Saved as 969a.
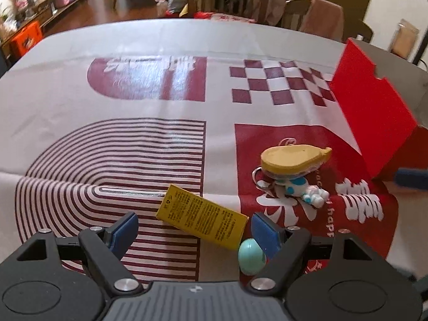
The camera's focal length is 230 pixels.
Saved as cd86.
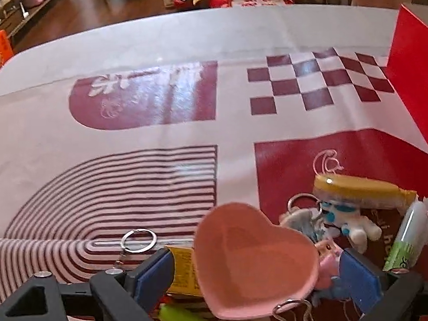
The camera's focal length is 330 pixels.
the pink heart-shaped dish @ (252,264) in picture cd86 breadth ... 7.0 cm
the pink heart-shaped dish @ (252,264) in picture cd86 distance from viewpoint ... 18.6 cm
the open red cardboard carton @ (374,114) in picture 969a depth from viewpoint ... 23.8 cm
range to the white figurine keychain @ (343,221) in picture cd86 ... 23.8 cm
